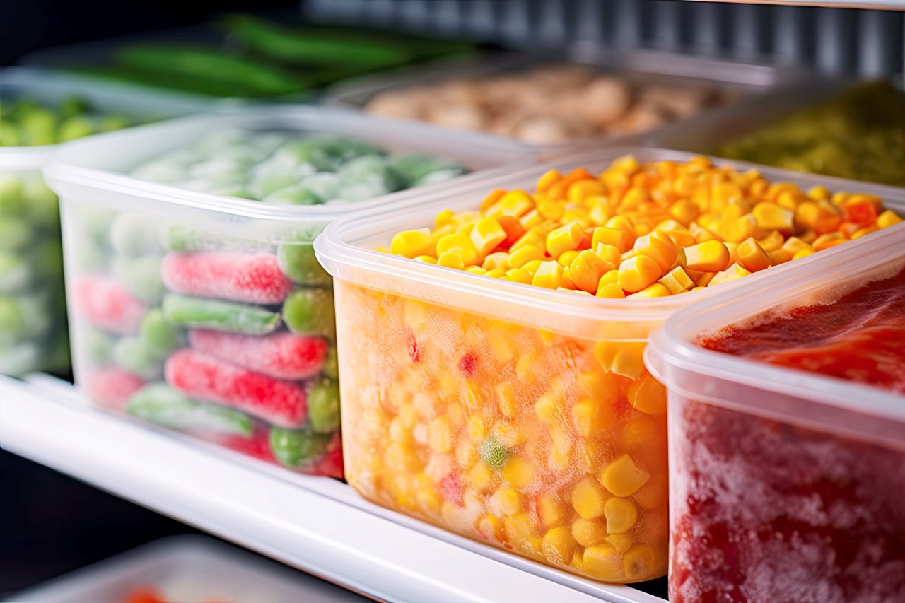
Q1. What distance is the corn kernel pile near column 643, row 228 from the camera at? Reply in plain English.
A1. 49.3 centimeters from the camera.

Q2. For my lab report, what is the width of the plastic container near column 219, row 284? Reply in plain English.
A2. My estimate is 12.4 centimeters.

Q3. Width of the green pea near column 297, row 447 please. Reply in plain English.
A3. It's about 1.2 centimeters across.

Q4. Quick question, how long is the red frozen fruit near column 236, row 387? Reply in plain English.
A4. Maybe 4.5 centimeters.

Q5. What is the length of the green pea near column 297, row 447 at its widest or tallest, whichever is longer? Reply in plain English.
A5. I'd say 1.6 centimeters.

Q6. Estimate the distance from the camera to the red frozen fruit near column 236, row 387. Reply in plain English.
A6. 52.6 centimeters.

